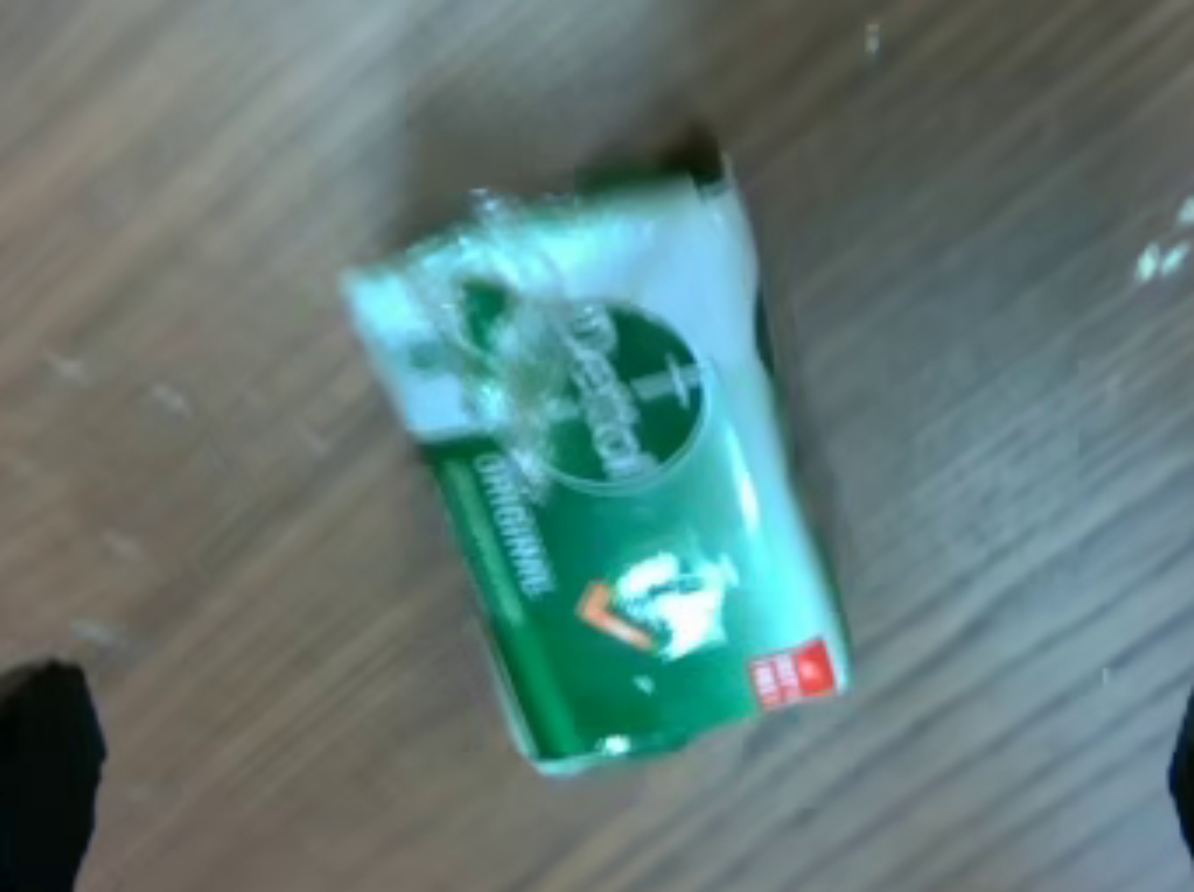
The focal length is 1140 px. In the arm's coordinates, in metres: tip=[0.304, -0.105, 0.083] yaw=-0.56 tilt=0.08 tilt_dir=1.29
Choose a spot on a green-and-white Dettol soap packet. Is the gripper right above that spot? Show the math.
Green-and-white Dettol soap packet: pixel (554, 323)
Going straight down, the gripper lands at: (632, 404)
Offset right in the picture ~ -0.011 m
Offset up in the picture ~ 0.011 m
Picture right, in the arm's axes = (cos(yaw), sin(yaw)) = (cos(-0.56), sin(-0.56)) = (0.847, -0.531)
Picture up, in the arm's axes = (-sin(yaw), cos(yaw)) = (0.531, 0.847)
Move = offset right * picture right + offset up * picture up = -0.011 * (0.847, -0.531) + 0.011 * (0.531, 0.847) = (-0.003, 0.015) m
New position = tip + move = (0.304, -0.105) + (-0.003, 0.015) = (0.301, -0.090) m
Length of the move = sqrt((-0.003)**2 + 0.015**2) = 0.015 m
Lined up (within 0.02 m)? 0.015 < 0.02, so yes
